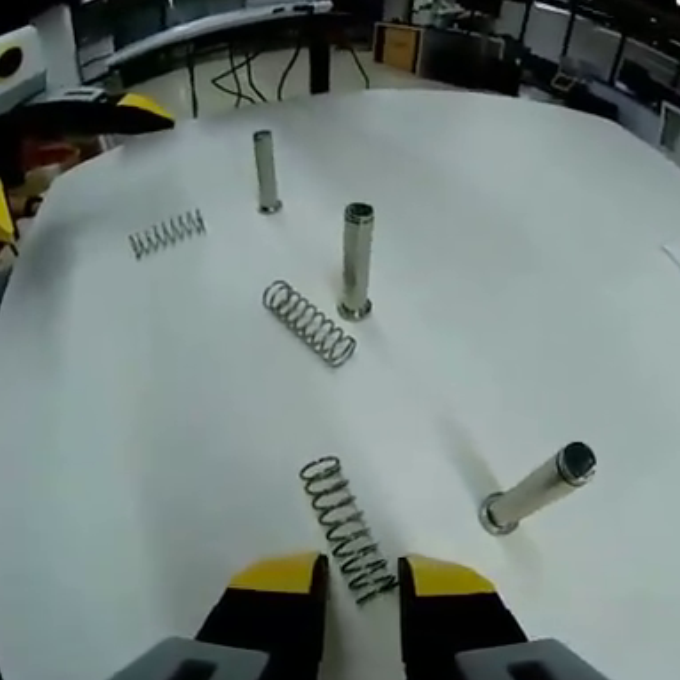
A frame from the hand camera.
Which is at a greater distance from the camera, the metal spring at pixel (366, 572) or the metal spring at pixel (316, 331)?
the metal spring at pixel (316, 331)

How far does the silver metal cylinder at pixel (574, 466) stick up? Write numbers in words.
six centimetres

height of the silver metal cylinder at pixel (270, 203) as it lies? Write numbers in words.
six centimetres

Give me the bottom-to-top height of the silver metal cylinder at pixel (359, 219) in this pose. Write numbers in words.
six centimetres

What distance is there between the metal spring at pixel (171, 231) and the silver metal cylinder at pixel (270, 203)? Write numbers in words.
seven centimetres

